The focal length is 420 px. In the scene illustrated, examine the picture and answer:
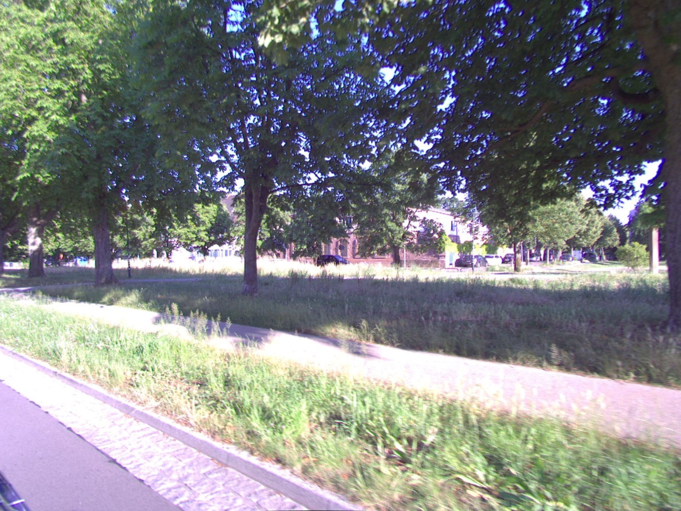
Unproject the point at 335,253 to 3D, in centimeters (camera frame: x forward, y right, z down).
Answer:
(5915, -78, -24)

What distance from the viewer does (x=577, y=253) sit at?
75619 millimetres

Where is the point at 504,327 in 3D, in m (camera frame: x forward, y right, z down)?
(6.95, 2.61, 1.12)

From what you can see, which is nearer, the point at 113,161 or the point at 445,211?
the point at 113,161

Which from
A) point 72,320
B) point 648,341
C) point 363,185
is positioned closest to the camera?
point 648,341

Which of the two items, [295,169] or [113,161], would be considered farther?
[113,161]

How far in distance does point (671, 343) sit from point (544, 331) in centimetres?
146

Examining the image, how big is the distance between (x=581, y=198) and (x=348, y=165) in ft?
19.5

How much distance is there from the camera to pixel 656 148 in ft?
25.4

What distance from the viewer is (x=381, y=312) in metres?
8.79

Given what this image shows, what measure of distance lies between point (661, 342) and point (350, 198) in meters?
7.33

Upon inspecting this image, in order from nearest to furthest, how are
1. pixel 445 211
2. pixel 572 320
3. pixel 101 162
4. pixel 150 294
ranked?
1. pixel 572 320
2. pixel 150 294
3. pixel 101 162
4. pixel 445 211

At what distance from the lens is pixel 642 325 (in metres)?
6.23

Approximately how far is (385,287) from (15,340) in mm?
9857

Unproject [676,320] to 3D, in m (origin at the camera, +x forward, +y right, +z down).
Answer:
(6.60, 4.98, 0.94)

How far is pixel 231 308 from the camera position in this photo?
10012 mm

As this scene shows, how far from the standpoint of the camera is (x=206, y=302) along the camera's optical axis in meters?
11.0

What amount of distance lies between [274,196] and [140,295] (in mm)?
5458

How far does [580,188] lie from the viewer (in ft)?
35.5

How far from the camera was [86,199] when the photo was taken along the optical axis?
17.1m

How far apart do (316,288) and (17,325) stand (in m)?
8.95

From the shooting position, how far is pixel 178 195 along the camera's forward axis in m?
16.9
